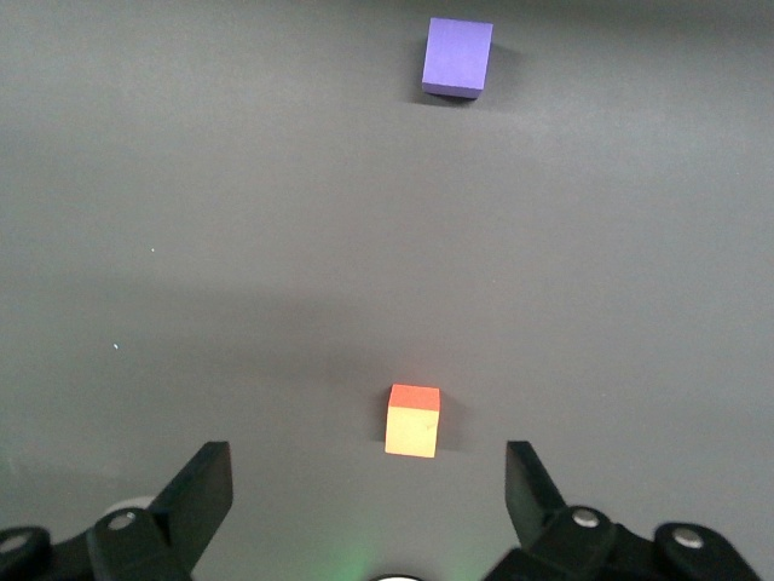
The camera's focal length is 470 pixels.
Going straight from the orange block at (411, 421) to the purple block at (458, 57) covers forty centimetres.
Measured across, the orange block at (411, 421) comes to six centimetres.
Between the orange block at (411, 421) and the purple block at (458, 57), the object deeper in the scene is the orange block.
